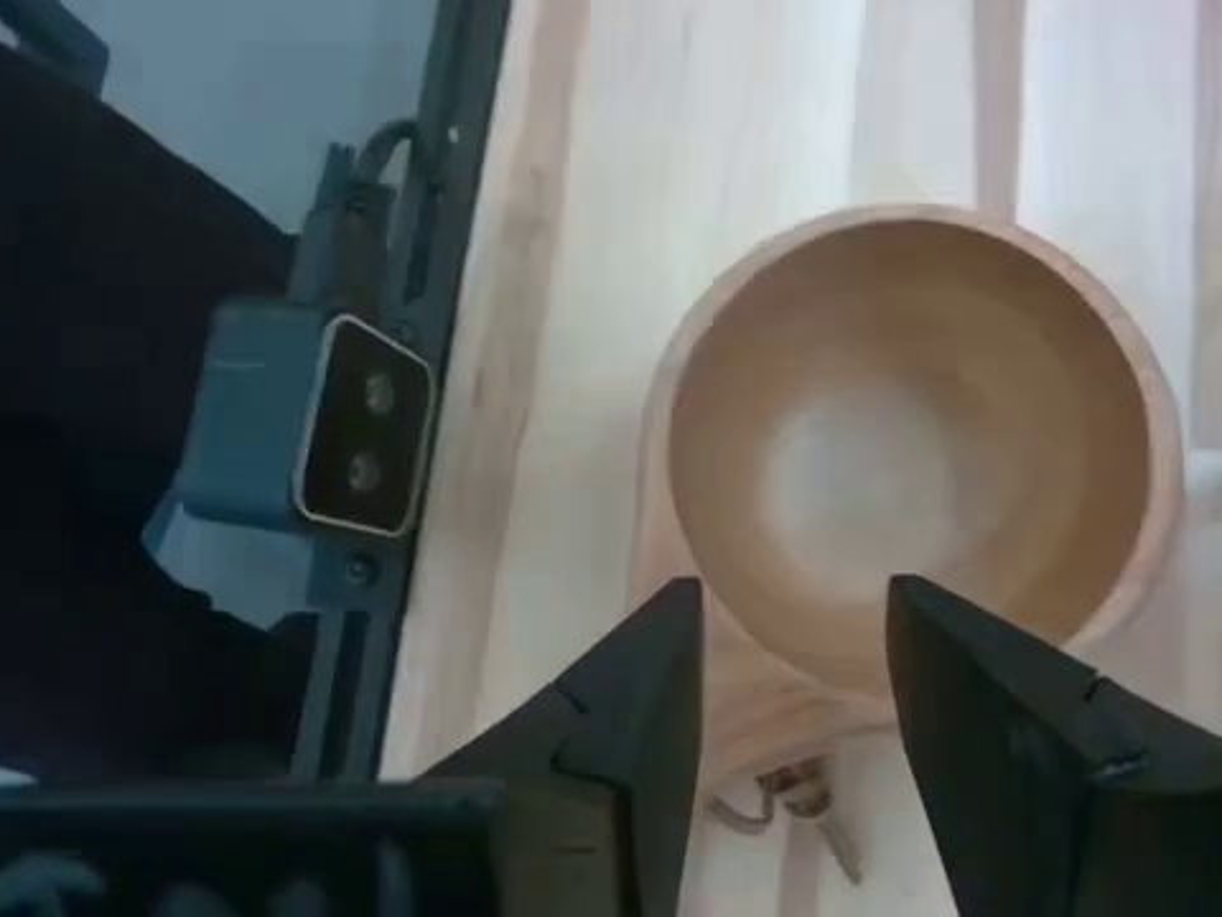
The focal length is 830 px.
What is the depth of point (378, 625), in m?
0.206
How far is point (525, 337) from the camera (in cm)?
21.8
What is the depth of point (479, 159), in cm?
22.8
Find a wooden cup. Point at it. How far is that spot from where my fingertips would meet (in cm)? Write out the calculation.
Where the fingertips would meet: at (795, 602), depth ≈ 10.9 cm
Wooden cup: at (912, 411), depth ≈ 18.7 cm
Forward = object depth - fingertip depth = 18.7 - 10.9 = 7.8 cm
Right of the fingertips ≈ 3.4 cm
Down from the fingertips ≈ -3.0 cm
Straight-line distance = sqrt(forward^2 + right^2 + down^2) = sqrt(7.8^2 + 3.4^2 + (-3.0)^2) = 9.0 cm
